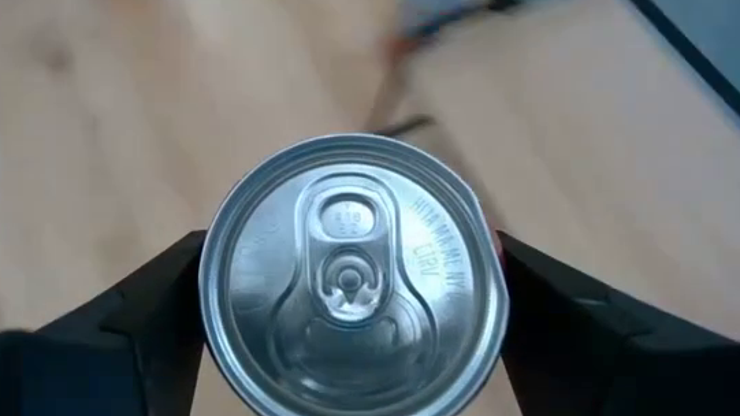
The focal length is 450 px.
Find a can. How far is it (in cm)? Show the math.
Pixel: (354, 296)
Endpoints: (200, 281), (502, 281)
Apparent size = 502 - 200 = 302 px
True size: about 5.3 cm
Depth = focal length * true size / apparent size = 450 * 5.3 / 302 = 7.9 cm
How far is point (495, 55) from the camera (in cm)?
34.4
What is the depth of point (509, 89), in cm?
33.5
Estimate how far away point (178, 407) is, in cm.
8.3
